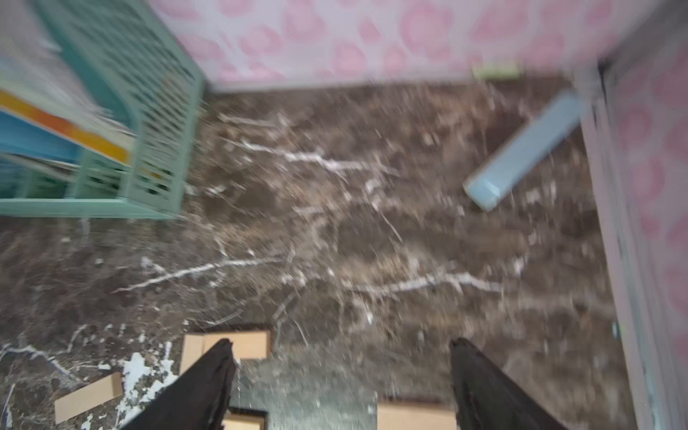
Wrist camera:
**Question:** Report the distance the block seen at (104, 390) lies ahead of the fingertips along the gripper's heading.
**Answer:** Around 13 cm.

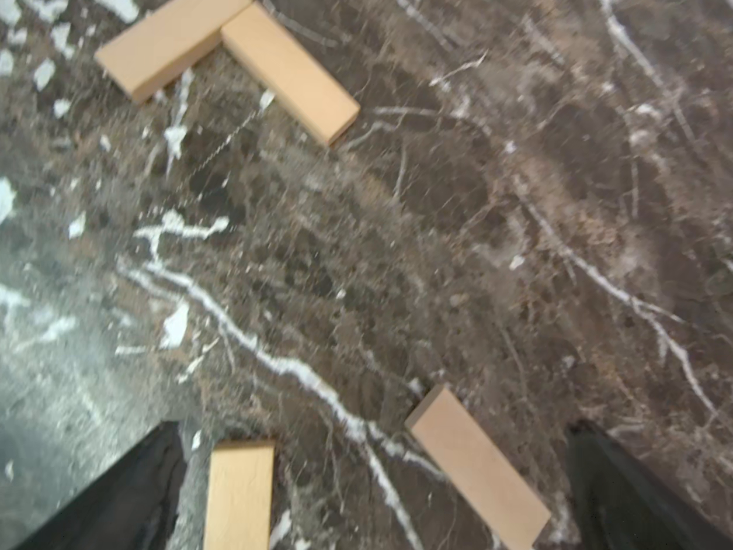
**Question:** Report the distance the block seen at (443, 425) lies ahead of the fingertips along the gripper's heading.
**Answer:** Around 8 cm.

